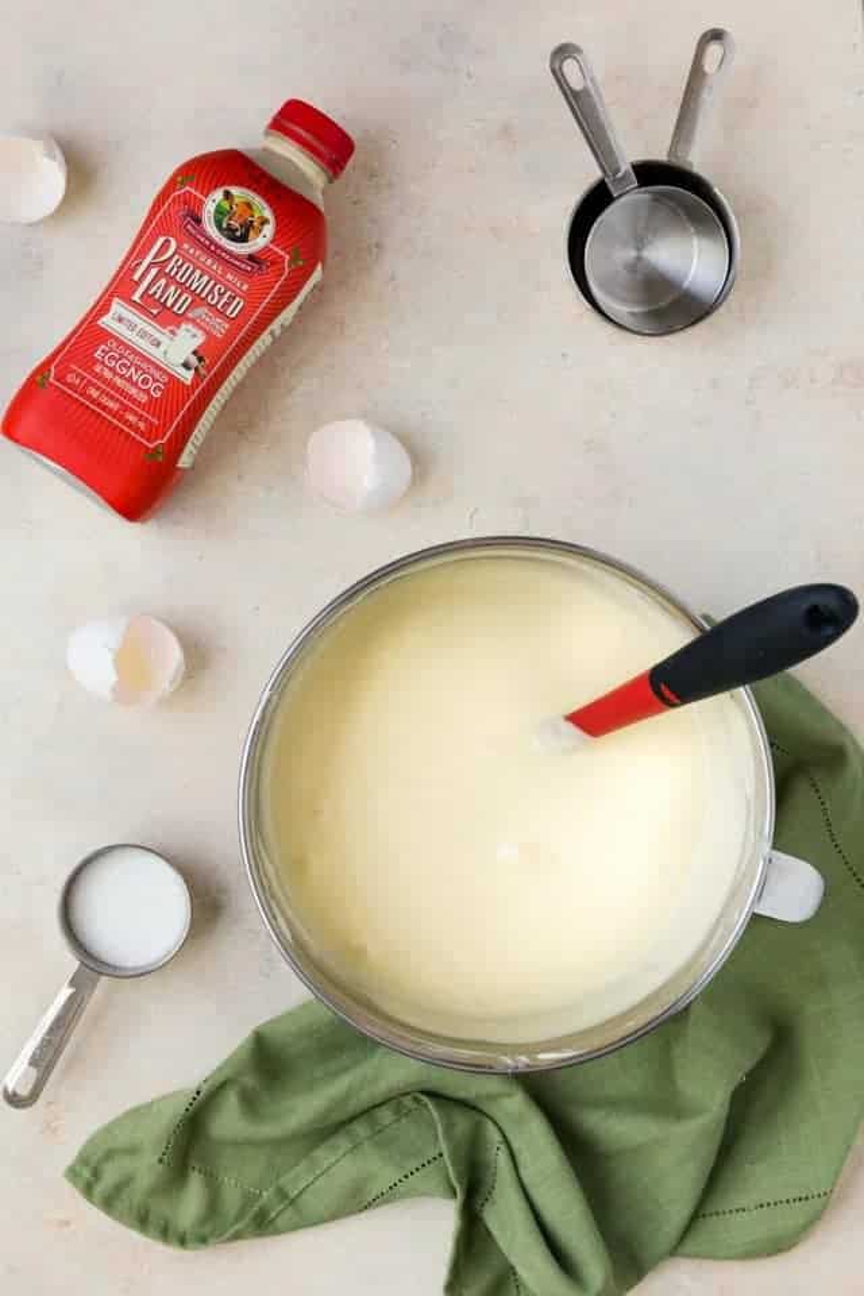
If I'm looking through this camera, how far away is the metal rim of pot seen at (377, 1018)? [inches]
about 34.4 in

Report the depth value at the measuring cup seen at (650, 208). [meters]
about 0.961 m

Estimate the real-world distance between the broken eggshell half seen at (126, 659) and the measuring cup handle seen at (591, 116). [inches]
about 12.3 in

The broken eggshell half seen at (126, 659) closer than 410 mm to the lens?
no

